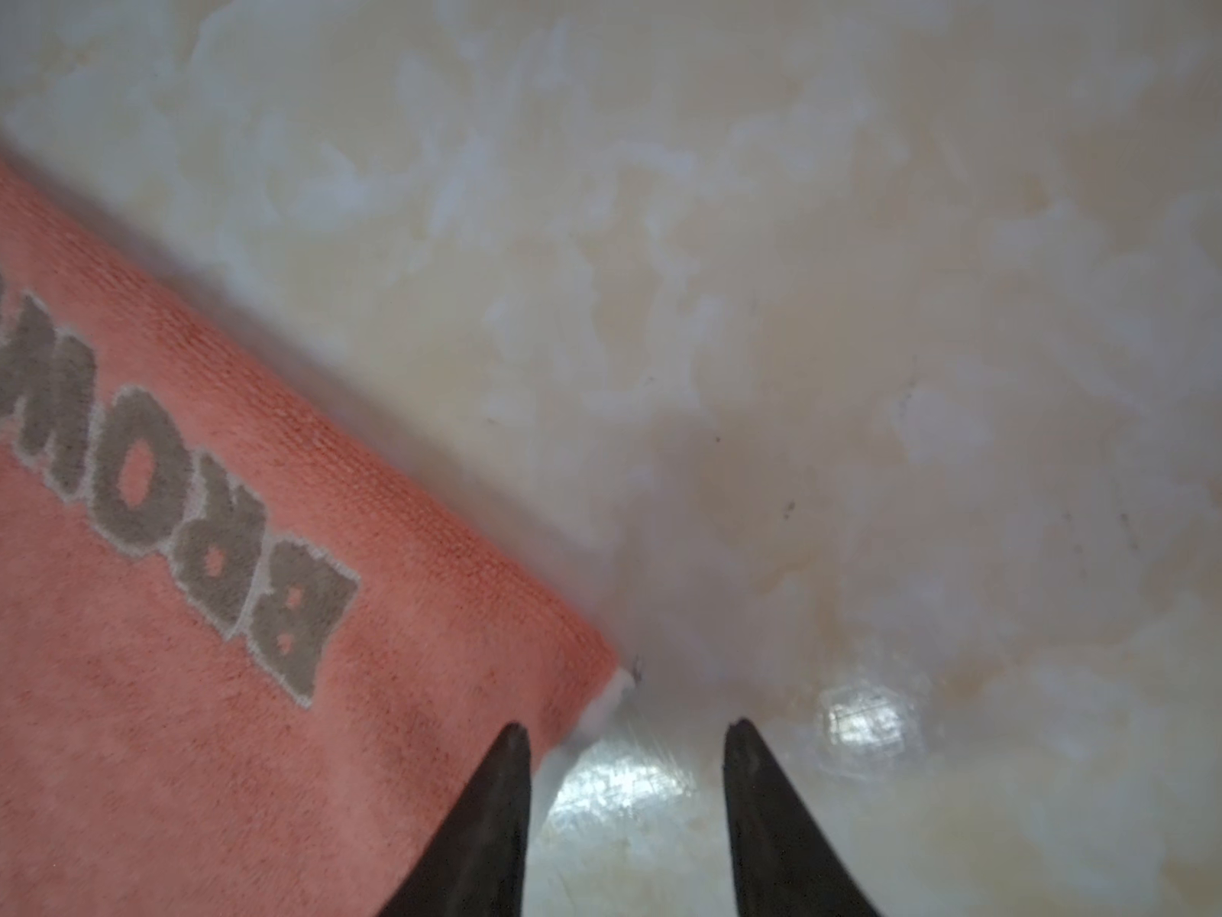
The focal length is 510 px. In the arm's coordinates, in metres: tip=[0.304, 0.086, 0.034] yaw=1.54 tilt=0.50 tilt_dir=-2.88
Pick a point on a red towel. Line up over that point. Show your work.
Red towel: at (222, 657)
Spot straight below the gripper: (633, 698)
Error right in the image ≈ -0.101 m
Error up in the image ≈ 0.006 m
Image right, in the arm's axes = (cos(yaw), sin(yaw)) = (cos(1.54), sin(1.54)) = (0.031, 1.000)
Image up, in the arm's axes = (-sin(yaw), cos(yaw)) = (-1.000, 0.031)
Move = error right × image right + error up × image up = -0.101 × (0.031, 1.000) + 0.006 × (-1.000, 0.031) = (-0.009, -0.101) m
Target = tip + move = (0.304, 0.086) + (-0.009, -0.101) = (0.295, -0.015) m
Length of the move = √((-0.009)² + (-0.101)²) = 0.101 m
Lined up already (within 0.02 m)? 0.101 ≥ 0.02, so no
